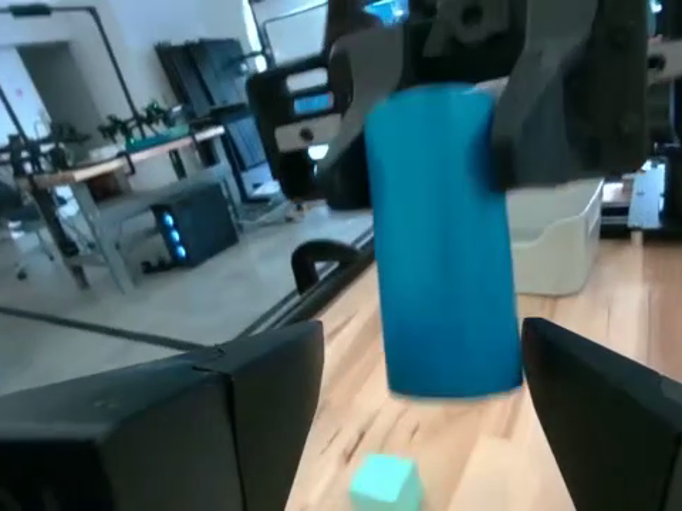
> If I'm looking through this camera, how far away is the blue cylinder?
about 3.7 inches
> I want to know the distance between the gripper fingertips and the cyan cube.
about 7.1 inches
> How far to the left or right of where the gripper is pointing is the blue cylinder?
right: 0.1 inches
